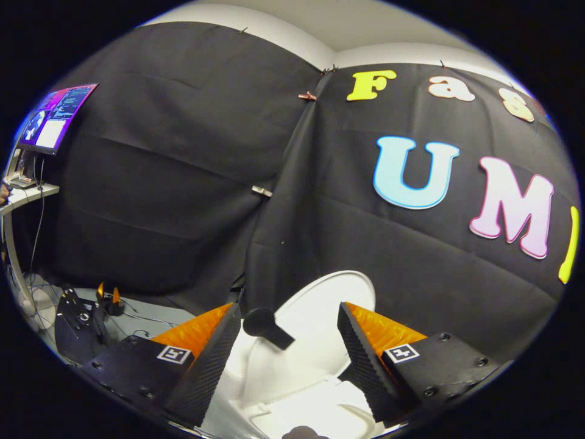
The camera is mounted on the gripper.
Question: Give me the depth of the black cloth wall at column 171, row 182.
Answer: 77.9 centimeters

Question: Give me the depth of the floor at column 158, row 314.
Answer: 89.4 centimeters

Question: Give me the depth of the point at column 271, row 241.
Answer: 109.7 centimeters

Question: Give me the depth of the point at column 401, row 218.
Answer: 64.7 centimeters

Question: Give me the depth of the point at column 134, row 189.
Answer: 69.1 centimeters

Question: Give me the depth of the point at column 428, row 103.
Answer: 59.8 centimeters

